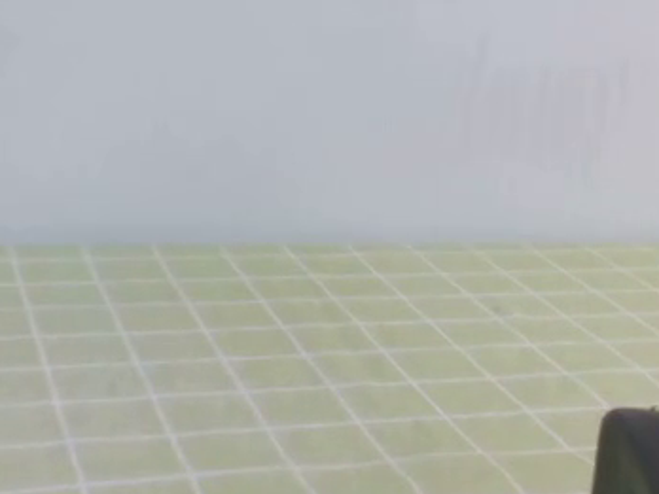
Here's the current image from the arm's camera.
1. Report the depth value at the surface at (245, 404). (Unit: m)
The surface at (245, 404) appears at a camera distance of 0.581 m.
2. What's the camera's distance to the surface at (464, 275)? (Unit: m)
From the look of it, the surface at (464, 275) is 0.818 m from the camera.
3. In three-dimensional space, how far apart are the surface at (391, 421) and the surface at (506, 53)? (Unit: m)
The Euclidean distance from the surface at (391, 421) to the surface at (506, 53) measures 0.340 m.
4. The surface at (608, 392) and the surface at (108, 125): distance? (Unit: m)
The actual distance between the surface at (608, 392) and the surface at (108, 125) is close to 0.354 m.
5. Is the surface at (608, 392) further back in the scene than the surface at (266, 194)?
no
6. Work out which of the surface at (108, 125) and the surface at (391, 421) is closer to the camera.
Between the surface at (108, 125) and the surface at (391, 421), the one more in the foreground is the surface at (391, 421).
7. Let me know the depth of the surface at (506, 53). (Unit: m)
The camera depth at the surface at (506, 53) is 0.821 m.
